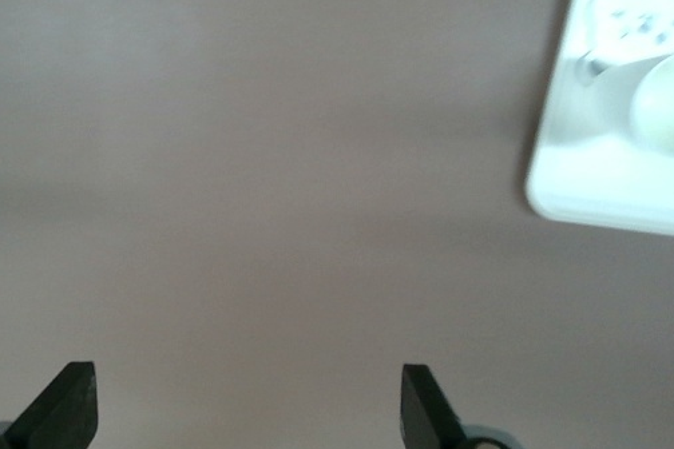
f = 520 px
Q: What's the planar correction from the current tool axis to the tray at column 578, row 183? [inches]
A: Right 10.6 in and up 1.9 in
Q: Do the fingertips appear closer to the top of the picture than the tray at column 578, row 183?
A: No
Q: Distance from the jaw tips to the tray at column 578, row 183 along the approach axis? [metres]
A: 0.290 m
